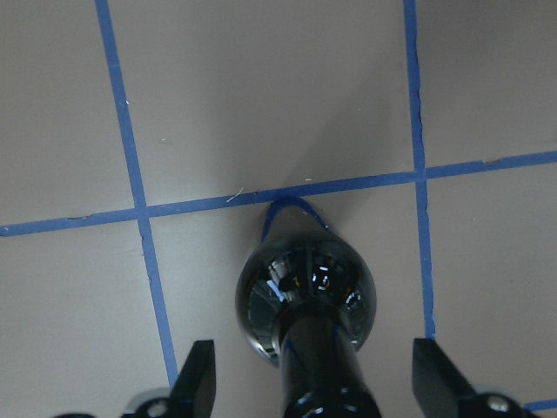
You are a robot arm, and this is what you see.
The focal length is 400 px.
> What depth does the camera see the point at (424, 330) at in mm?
371 mm
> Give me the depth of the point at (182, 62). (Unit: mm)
327 mm
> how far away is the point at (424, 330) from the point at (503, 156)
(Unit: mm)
170 mm
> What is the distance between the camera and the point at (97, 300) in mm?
361 mm
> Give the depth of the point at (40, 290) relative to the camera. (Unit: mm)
358 mm
